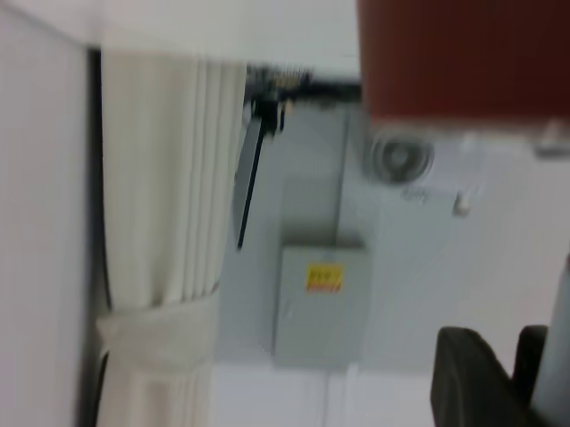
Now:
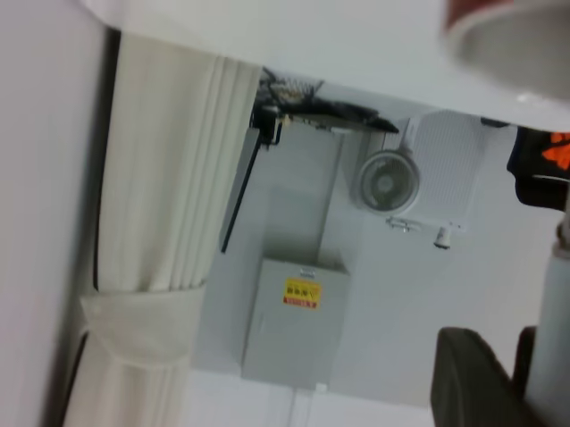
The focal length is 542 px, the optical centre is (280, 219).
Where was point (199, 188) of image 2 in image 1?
[199, 195]
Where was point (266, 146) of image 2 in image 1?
[271, 135]
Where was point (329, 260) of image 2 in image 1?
[348, 240]
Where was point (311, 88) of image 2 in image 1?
[307, 71]
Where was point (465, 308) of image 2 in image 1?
[492, 272]
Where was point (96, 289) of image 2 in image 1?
[110, 310]
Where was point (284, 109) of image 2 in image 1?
[283, 94]
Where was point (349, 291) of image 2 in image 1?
[372, 268]
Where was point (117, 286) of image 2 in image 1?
[131, 304]
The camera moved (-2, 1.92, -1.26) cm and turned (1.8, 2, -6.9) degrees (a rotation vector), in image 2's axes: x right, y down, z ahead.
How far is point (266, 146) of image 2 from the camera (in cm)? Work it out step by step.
In image 1: (271, 135)
Lens distortion: small
Corrected for the turn = (271, 135) rotated by (-1.8, -2, 6.9) degrees = (261, 151)
Shift in x = 261 - 266 = -5 px, too small to triangulate
Depth by eye ≈ 228.4 cm
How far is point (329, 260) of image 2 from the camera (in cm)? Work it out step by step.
In image 1: (348, 240)
Lens distortion: small
Corrected for the turn = (348, 240) rotated by (-1.8, -2, 6.9) degrees = (325, 264)
Shift in x = 325 - 329 = -4 px, too small to triangulate
Depth by eye ≈ 325.7 cm
